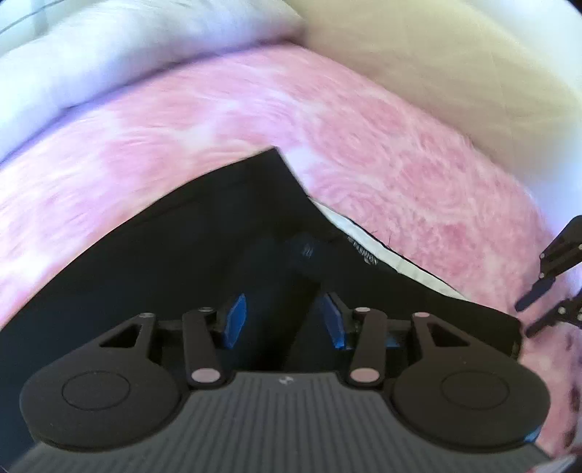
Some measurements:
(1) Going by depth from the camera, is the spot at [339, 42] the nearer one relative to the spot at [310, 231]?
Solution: No
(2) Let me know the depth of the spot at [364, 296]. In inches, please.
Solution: 8.8 inches
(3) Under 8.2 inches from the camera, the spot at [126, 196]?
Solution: No
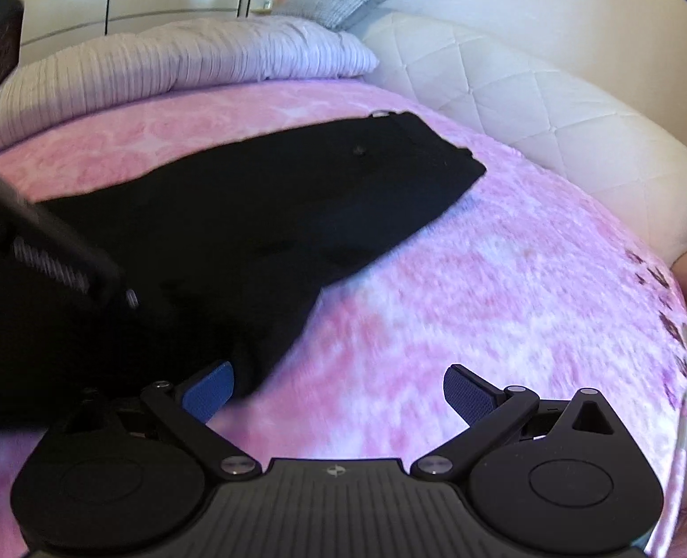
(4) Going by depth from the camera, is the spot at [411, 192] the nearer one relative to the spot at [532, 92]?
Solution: Yes
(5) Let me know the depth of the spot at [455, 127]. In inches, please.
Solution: 24.4 inches
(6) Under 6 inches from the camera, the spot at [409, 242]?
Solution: No
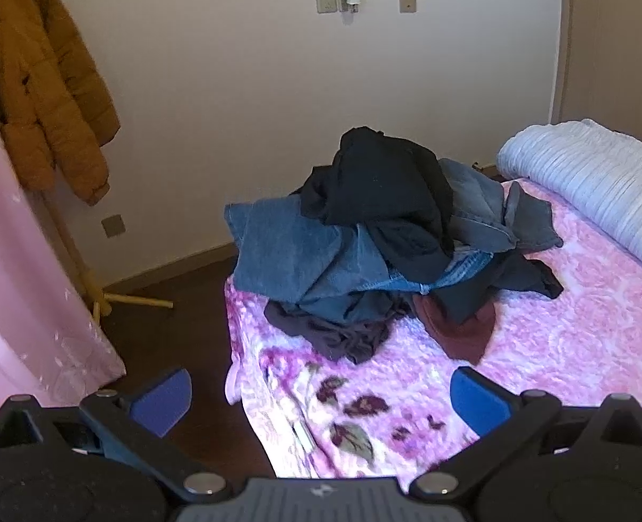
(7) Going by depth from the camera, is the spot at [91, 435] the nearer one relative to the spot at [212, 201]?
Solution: Yes
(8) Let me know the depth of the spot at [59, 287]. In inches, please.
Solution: 35.5 inches
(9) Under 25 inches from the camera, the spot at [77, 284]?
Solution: No
